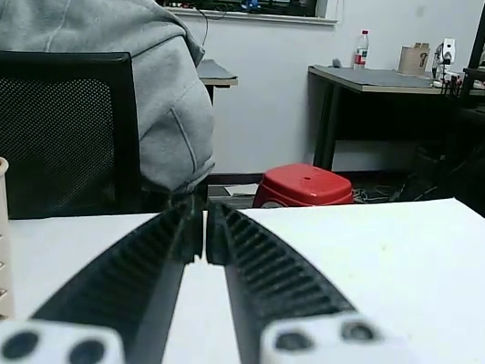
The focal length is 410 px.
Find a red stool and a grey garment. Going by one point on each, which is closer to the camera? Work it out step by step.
Red stool: pixel (293, 185), depth ≈ 105.1 cm
Grey garment: pixel (35, 15), depth ≈ 57.1 cm
Compare the depths: 57.1 < 105.1
Closer to the camera: grey garment
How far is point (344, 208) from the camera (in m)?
0.471
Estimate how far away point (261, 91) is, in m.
1.548
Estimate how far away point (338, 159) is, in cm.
154.8
